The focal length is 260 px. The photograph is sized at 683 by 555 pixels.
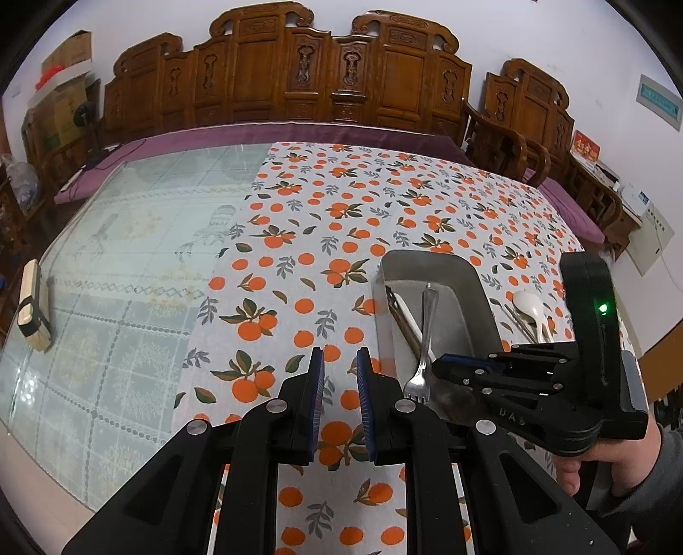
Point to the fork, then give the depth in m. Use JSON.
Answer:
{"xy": [427, 325], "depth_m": 0.296}

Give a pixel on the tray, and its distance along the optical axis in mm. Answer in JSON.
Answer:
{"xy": [470, 273], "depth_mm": 296}

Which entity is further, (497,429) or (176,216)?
(176,216)

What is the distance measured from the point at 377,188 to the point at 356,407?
39.8cm

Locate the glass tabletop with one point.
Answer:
(128, 256)

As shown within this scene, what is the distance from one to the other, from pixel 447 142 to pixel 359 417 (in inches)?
49.38

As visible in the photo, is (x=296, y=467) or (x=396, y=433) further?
(x=296, y=467)

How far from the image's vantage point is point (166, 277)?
0.31m

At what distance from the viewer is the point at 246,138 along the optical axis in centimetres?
87.8

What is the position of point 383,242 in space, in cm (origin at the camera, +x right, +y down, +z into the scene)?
(6.2, -7.1, 37.9)

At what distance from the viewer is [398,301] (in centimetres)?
30.5

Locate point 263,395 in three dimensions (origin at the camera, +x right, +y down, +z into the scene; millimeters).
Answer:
(-76, 102, 232)

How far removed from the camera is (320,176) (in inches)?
19.20

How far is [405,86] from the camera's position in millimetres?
944

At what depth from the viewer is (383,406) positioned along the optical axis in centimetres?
8.4

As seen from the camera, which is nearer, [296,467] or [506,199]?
[296,467]

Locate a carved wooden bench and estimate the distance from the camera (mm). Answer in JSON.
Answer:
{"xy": [290, 77], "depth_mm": 916}

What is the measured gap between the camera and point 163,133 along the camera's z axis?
1.00m

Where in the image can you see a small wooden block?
(34, 303)

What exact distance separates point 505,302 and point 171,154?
86.7 centimetres

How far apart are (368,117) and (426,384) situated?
48.02 inches

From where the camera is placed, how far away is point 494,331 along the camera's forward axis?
243 mm
